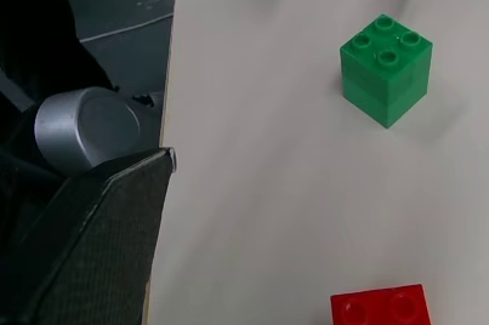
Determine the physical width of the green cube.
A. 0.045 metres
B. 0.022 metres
A. 0.045 metres
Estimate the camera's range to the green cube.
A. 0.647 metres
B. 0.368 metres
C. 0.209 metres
C. 0.209 metres
